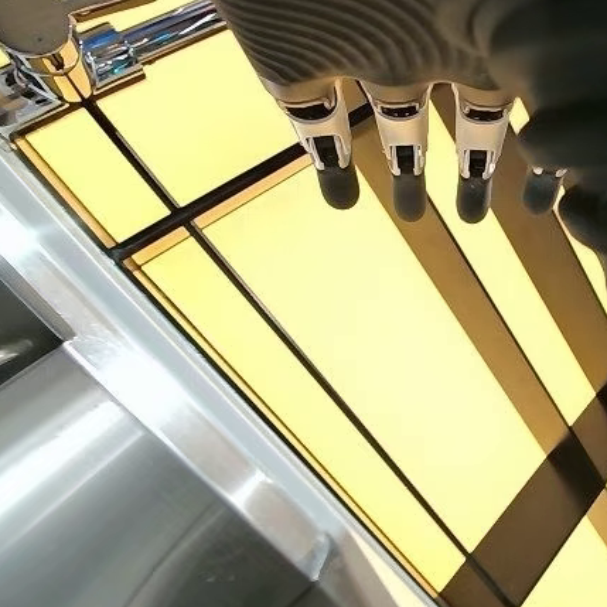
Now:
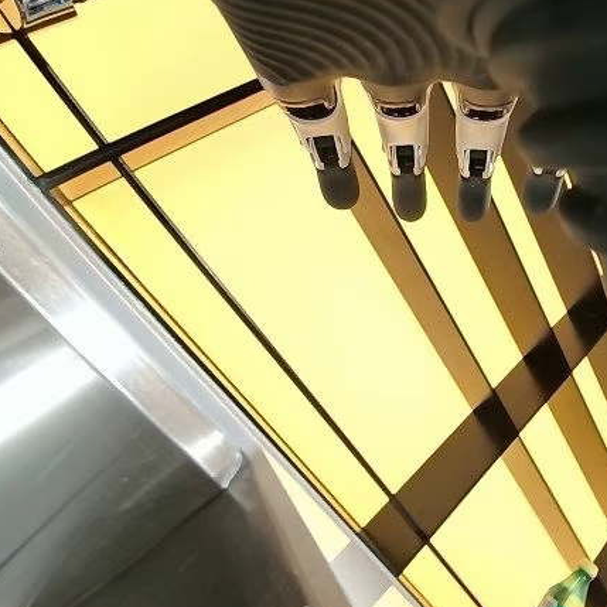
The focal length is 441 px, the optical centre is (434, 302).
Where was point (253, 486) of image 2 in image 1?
[346, 577]
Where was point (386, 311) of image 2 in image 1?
[453, 355]
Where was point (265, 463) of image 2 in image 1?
[354, 546]
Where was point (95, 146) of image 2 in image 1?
[167, 211]
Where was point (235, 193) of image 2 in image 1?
[300, 243]
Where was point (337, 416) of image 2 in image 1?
[408, 472]
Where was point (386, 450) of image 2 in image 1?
[460, 505]
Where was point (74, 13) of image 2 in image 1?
[143, 76]
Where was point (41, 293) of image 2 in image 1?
[120, 379]
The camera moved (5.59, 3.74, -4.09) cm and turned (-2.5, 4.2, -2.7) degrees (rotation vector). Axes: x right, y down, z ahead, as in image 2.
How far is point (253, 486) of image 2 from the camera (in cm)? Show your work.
Same point in image 1: (346, 577)
Lens distortion: small
Without the rotation = (346, 577) rotated by (2.5, -4.2, 2.7) degrees = (302, 551)
Disparity in y = 551 - 486 = 65 px
Pixels from centre = 551 - 302 = 249 px
Depth = (focal length * move down - pixels from centre * move ahead) / disparity = (441 * 3.74 - 249 * (-4.09)) / 65 = (1649.34 - (-1018.41)) / 65 = 2667.75 / 65 = 41.0 cm
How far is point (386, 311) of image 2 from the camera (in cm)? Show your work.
Same point in image 1: (453, 355)
Lens distortion: small
Without the rotation = (453, 355) rotated by (2.5, -4.2, 2.7) degrees = (419, 336)
Disparity in x = 419 - 386 = 33 px
Pixels from centre = 419 - 434 = -15 px
Depth = (focal length * move right - pixels from centre * move ahead) / disparity = (441 * 5.59 - (-15) * (-4.09)) / 33 = (2465.19 - 61.35) / 33 = 2403.84 / 33 = 72.8 cm
